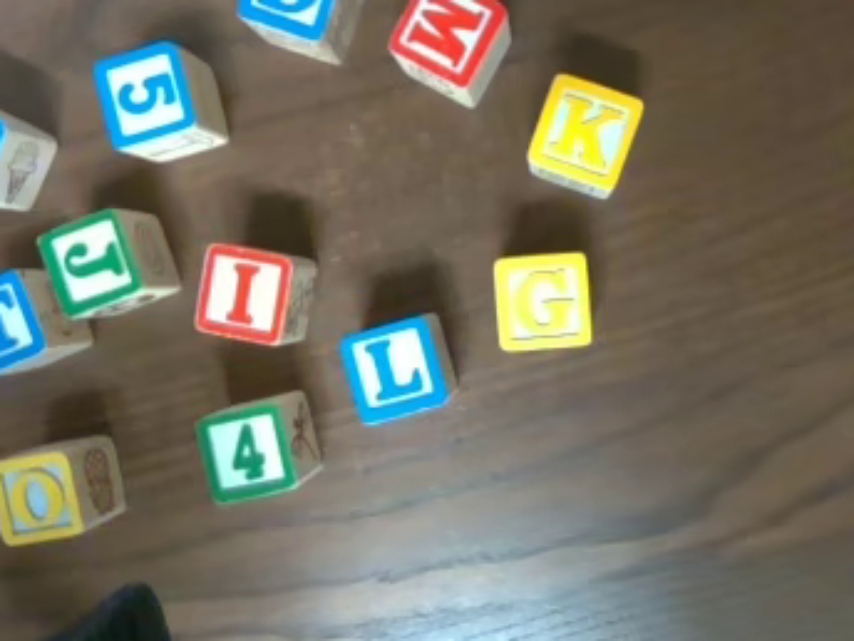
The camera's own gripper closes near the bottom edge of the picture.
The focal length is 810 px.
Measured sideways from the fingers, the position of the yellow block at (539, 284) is 1.2 cm to the right.
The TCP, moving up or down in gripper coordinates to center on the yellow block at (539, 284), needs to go 2.4 cm down.
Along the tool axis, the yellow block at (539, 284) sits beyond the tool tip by 17.5 cm.
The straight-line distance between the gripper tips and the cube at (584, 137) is 19.4 cm.
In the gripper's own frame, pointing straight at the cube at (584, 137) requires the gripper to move up.
